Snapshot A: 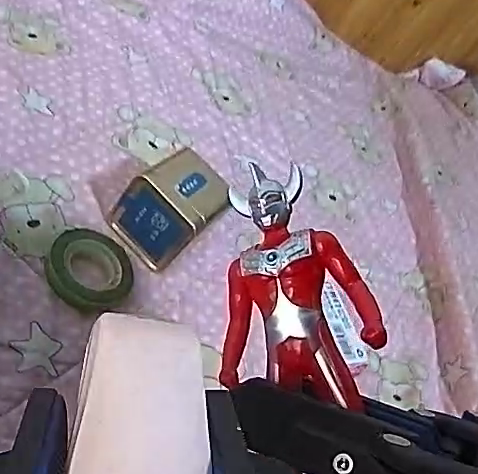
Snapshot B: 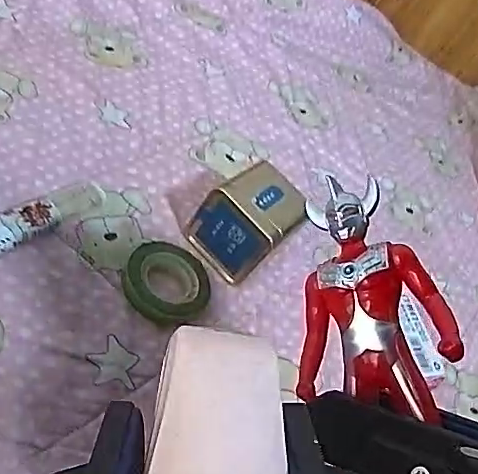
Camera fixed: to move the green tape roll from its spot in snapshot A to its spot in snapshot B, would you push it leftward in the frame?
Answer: no
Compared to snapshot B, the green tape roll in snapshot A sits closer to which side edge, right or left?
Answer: left
